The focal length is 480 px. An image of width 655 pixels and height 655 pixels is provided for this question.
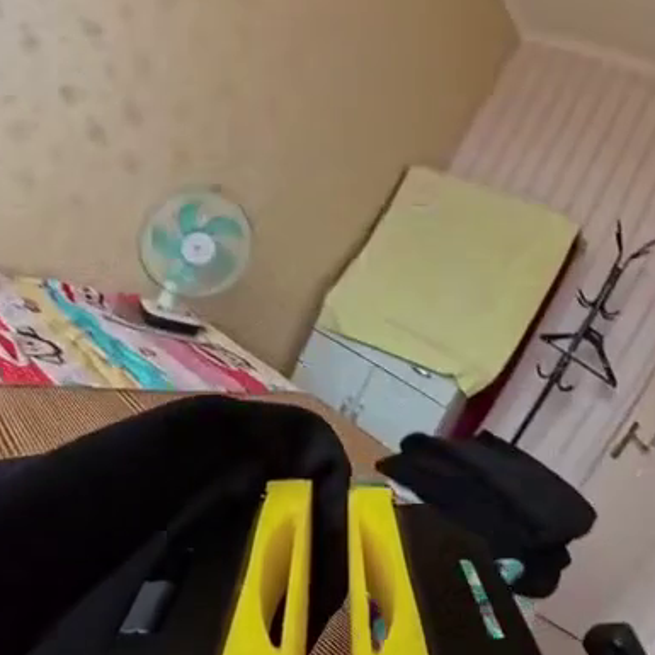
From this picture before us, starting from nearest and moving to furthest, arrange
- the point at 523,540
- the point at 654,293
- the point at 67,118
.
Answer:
the point at 523,540, the point at 67,118, the point at 654,293

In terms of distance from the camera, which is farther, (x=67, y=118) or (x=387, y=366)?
(x=387, y=366)

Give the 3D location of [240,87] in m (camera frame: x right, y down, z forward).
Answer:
(-0.268, -0.779, 1.487)

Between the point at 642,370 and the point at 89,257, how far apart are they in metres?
2.004

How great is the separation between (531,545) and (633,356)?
1.513 m

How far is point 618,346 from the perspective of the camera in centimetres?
177.5

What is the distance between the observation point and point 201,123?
1450mm

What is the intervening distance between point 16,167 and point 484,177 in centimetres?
189.5

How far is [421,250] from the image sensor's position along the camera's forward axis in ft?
6.709

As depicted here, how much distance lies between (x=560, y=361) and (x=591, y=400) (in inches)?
8.05

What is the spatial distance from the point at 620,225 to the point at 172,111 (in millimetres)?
1739

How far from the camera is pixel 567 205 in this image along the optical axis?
2.009m

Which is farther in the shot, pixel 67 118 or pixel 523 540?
pixel 67 118

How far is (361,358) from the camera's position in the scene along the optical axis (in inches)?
79.02

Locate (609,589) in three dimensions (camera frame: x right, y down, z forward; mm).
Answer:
(1181, 984, 1544)

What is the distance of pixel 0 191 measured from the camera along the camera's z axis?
1.095m

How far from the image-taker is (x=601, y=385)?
5.812 ft

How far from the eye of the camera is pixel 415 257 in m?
2.043

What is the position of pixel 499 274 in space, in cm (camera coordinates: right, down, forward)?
(67.6, -23.6, 189.3)

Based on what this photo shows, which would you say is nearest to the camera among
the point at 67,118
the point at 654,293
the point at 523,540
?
the point at 523,540

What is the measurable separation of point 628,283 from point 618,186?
1.481 feet

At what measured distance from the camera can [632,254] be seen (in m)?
1.822
